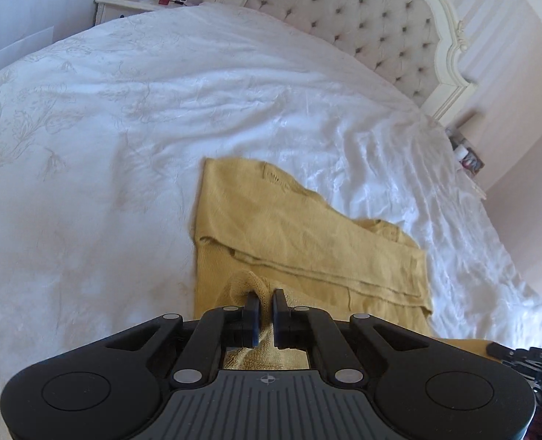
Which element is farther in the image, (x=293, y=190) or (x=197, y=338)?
(x=293, y=190)

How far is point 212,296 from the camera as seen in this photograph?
0.27 meters

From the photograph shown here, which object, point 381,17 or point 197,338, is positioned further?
point 381,17

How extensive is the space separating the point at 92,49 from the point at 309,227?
576 mm

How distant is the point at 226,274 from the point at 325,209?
20.6 cm

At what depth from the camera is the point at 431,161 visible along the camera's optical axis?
0.98 m

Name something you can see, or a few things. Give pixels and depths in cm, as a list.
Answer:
- mustard-yellow knit sweater (306,238): 38.1 cm
- tufted headboard (361,29): 128.3 cm
- white bedspread (124,154): 31.7 cm

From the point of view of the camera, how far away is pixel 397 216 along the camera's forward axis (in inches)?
21.38

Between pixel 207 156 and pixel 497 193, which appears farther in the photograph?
pixel 497 193

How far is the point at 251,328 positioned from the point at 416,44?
6.214ft

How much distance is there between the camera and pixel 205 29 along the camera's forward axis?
71.1 centimetres

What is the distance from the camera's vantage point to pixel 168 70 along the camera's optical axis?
481 millimetres

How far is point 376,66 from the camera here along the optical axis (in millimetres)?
1444

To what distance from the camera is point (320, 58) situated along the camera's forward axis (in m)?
1.07

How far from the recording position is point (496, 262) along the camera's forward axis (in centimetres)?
72.6

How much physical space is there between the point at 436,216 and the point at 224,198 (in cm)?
61.7

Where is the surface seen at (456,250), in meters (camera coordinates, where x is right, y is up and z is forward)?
(0.499, -0.077, 0.609)

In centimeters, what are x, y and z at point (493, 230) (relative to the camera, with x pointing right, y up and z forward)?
(95.1, -3.1, 87.5)
